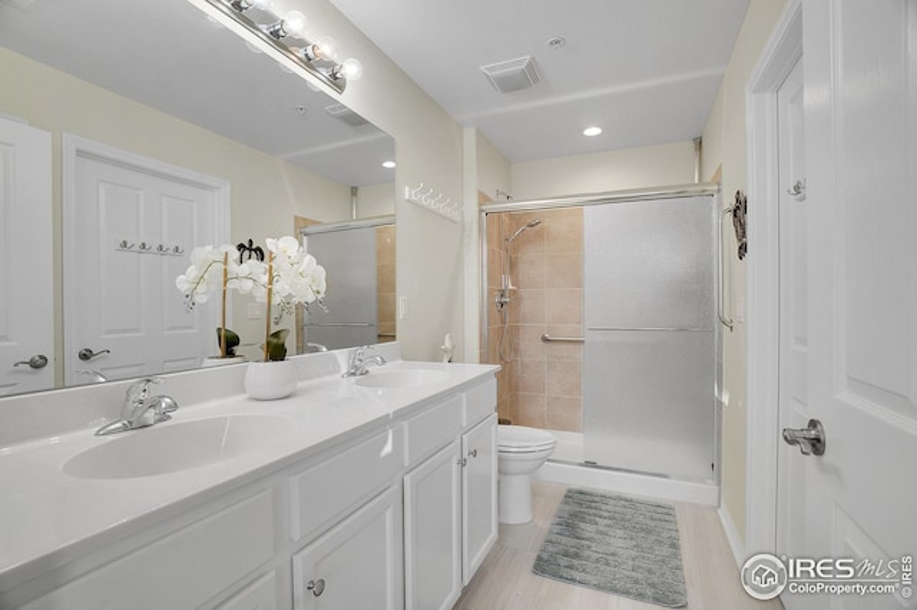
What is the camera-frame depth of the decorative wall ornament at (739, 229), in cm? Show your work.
Opposite edges: (738, 189), (738, 259)
True span across the line of sight ≈ 31.1 cm
Span in the image = 259 − 189 = 70 px
Focal length ≈ 430 px
Distance = focal length × true span / span in the image = 430 × 31.1 / 70 = 191.0 cm
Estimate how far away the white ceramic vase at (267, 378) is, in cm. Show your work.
Opposite edges: (244, 381), (297, 381)
True span across the line of sight ≈ 16.2 cm
Span in the image = 297 − 244 = 53 px
Distance = focal length × true span / span in the image = 430 × 16.2 / 53 = 131.4 cm
